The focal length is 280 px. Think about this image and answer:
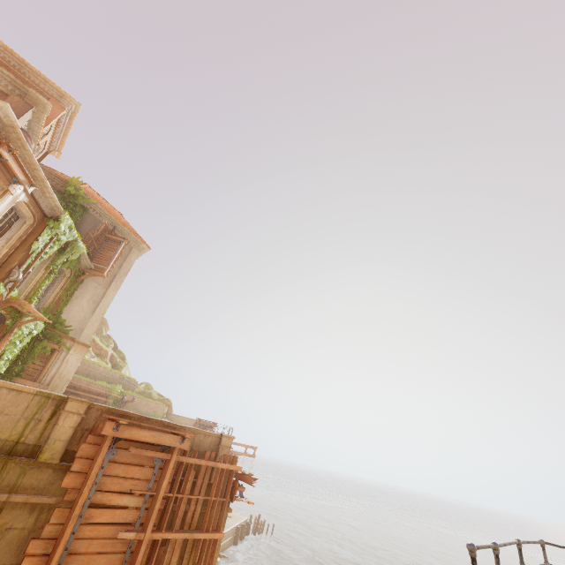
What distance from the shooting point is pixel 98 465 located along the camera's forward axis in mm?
7305

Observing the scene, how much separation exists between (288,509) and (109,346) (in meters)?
49.3

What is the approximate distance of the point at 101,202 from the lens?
811 inches

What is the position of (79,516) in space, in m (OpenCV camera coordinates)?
(-5.04, 5.80, 7.00)

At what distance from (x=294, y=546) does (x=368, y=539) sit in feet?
69.0

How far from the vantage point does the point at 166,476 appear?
27.4ft

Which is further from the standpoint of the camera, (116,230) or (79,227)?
(116,230)

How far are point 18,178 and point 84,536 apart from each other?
41.5 ft

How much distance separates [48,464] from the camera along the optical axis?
273 inches

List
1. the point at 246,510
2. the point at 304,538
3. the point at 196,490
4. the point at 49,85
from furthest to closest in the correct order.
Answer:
the point at 246,510
the point at 304,538
the point at 49,85
the point at 196,490

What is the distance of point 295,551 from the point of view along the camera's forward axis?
106ft

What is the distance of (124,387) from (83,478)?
23.6 metres

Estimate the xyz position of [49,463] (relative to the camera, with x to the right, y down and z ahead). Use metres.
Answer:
(-5.73, 4.45, 6.96)

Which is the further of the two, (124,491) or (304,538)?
(304,538)

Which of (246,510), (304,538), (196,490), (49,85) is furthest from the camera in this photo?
(246,510)

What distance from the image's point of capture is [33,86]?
16500 mm

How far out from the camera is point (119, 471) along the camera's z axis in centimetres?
783

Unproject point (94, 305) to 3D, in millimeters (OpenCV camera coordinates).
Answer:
(-12825, 1539, 19312)

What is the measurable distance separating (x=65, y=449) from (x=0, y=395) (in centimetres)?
208

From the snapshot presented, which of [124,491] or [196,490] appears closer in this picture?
[124,491]

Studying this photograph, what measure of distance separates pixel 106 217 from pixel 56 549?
62.1ft

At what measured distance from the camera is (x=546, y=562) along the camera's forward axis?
19.5 feet

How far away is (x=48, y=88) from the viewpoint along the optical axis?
16.9 m
